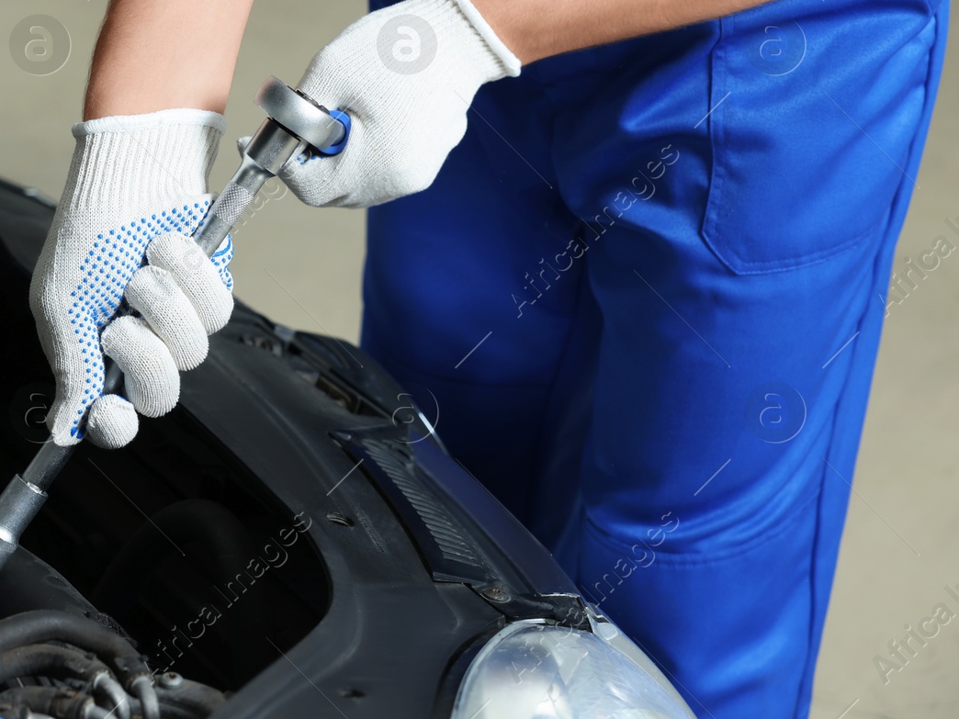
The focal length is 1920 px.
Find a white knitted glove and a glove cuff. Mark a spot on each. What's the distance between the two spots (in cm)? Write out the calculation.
White knitted glove: pixel (110, 268), depth ≈ 102.0 cm
Glove cuff: pixel (143, 157), depth ≈ 102.1 cm
Offset in the image plane ≈ 6.2 cm
Depth offset = 102.1 - 102.0 = 0.1 cm
Total distance = √(offset in the image plane² + depth offset²) = √(6.2² + 0.1²) = 6.2 cm
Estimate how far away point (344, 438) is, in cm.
109.4
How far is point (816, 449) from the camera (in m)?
1.173
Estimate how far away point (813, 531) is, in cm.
120.1
